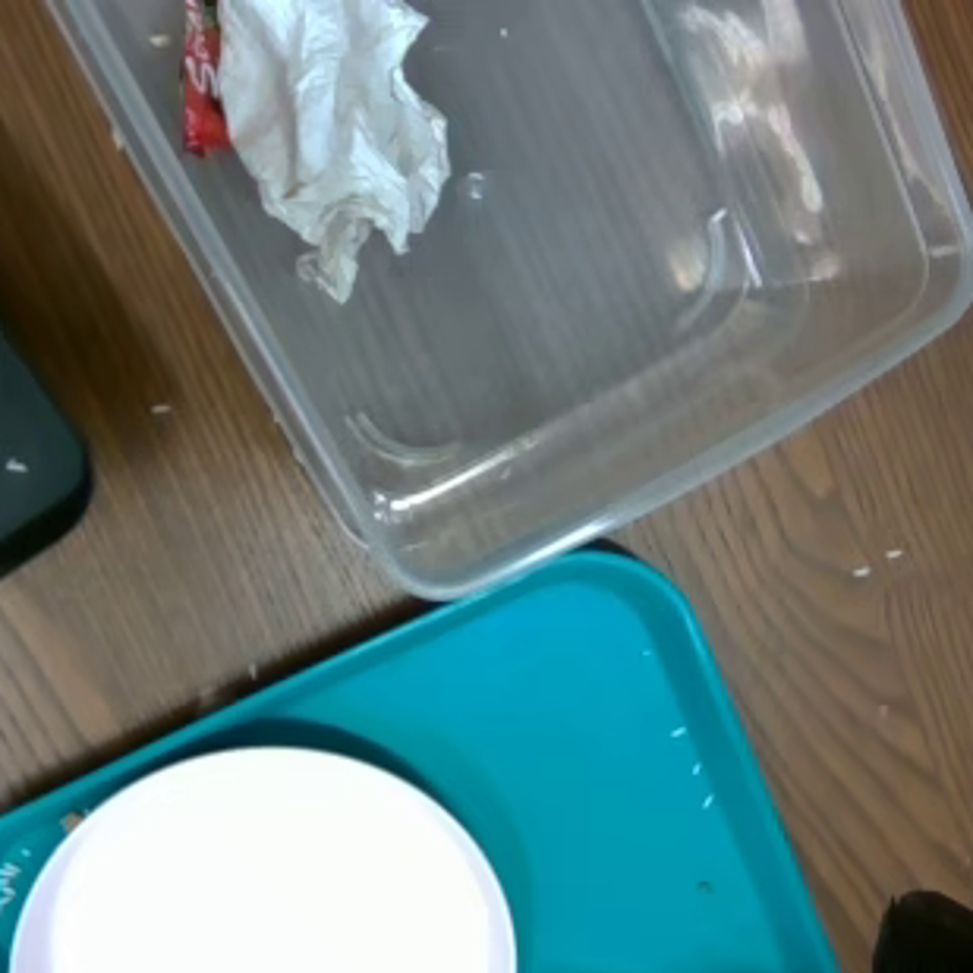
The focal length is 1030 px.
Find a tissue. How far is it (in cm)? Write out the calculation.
Position in the image: (335, 127)
Endpoints: (241, 158), (443, 122)
Apparent size = sqrt((443 - 241)^2 + (158 - 122)^2) = 205 px
True size: about 6.2 cm
Depth = focal length * true size / apparent size = 1030 * 6.2 / 205 = 31.2 cm
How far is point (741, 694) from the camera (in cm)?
40.5
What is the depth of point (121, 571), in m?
0.365
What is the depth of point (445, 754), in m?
0.391
